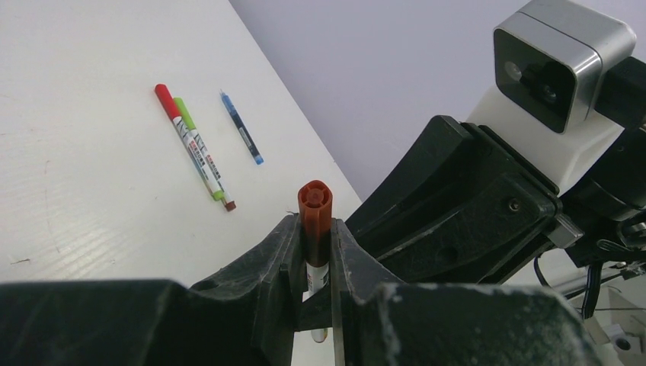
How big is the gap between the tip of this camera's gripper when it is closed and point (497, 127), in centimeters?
10.0

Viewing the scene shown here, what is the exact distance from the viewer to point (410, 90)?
68.8cm

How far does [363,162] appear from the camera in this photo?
0.751m

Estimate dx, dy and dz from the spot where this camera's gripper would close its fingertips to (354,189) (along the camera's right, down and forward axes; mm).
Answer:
(68, -10, 621)

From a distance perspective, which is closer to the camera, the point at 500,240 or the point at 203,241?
the point at 500,240

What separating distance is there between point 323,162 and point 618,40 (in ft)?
1.923

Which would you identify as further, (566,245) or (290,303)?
(566,245)

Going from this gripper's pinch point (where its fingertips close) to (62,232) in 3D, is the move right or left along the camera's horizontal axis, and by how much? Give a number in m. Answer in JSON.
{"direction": "left", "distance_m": 0.169}

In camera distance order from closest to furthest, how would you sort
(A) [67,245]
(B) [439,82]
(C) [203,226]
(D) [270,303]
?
(D) [270,303], (A) [67,245], (C) [203,226], (B) [439,82]

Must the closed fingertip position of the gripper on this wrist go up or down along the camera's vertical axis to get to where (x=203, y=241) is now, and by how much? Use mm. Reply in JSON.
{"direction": "down", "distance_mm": 35}

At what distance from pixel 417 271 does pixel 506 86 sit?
0.094 meters

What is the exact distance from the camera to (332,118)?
741mm

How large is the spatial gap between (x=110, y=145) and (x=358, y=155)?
0.539 metres

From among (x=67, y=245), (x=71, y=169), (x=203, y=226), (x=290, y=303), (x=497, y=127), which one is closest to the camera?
(x=290, y=303)

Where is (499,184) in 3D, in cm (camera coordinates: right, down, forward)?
(7.2, -0.1, 13.7)

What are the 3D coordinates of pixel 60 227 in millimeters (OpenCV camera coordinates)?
(-174, 27, 213)

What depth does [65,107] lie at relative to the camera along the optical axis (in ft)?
0.851

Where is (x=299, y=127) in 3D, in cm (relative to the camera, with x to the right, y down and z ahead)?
(-5.6, -11.9, 66.9)

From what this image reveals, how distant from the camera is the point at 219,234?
331 millimetres

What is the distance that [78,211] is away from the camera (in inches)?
8.97

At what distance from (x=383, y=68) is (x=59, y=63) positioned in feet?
1.828

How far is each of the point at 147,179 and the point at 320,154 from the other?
0.432m

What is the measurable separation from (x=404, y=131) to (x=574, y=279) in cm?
46.3

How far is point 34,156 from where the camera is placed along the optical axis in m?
0.222

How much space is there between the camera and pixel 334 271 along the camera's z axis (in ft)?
0.280

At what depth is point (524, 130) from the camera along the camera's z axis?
14.9 centimetres

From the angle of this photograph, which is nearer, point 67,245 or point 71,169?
point 67,245
